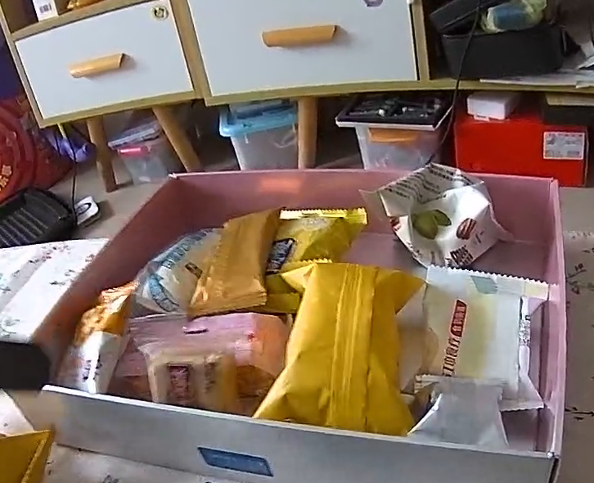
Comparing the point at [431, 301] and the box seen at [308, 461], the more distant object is the point at [431, 301].
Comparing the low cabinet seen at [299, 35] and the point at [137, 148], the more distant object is the point at [137, 148].
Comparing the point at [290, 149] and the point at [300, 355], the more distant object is the point at [290, 149].
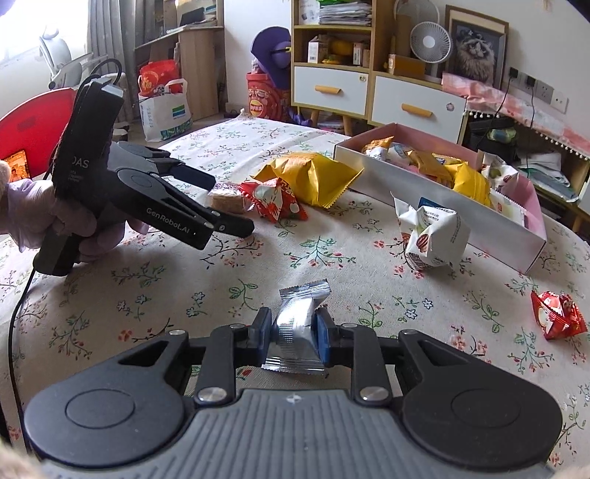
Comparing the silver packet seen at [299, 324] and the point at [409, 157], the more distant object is the point at [409, 157].
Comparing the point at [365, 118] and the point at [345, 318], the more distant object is the point at [365, 118].
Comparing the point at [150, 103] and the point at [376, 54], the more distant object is the point at [150, 103].
